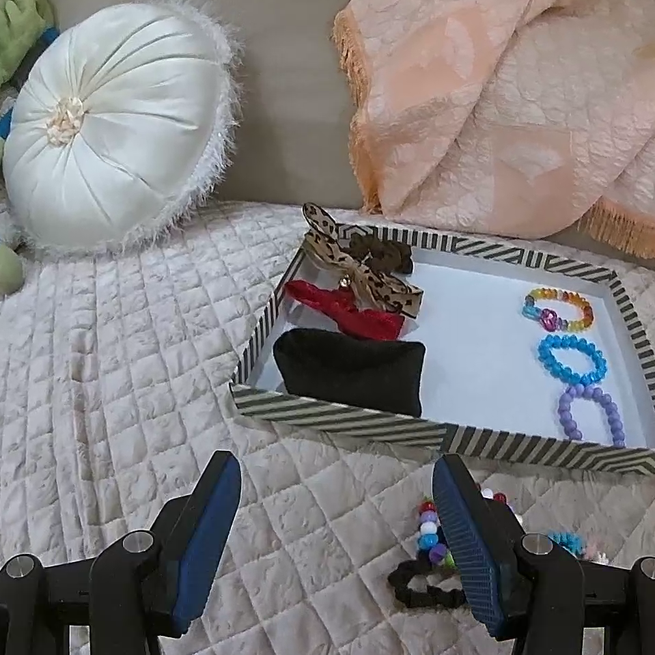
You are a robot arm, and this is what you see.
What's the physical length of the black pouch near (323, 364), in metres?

0.097

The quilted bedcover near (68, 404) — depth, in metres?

0.306

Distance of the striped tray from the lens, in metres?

0.284

